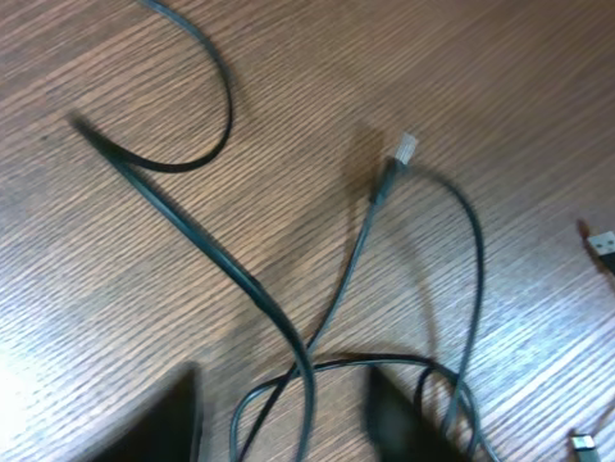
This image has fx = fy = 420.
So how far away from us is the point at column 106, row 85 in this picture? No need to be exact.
Roughly 18 cm
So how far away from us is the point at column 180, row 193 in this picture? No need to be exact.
Roughly 19 cm
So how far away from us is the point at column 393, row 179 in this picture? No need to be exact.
Roughly 21 cm
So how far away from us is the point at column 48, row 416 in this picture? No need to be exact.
Roughly 18 cm
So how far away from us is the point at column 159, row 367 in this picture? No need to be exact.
Roughly 19 cm
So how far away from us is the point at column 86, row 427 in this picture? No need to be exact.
Roughly 19 cm
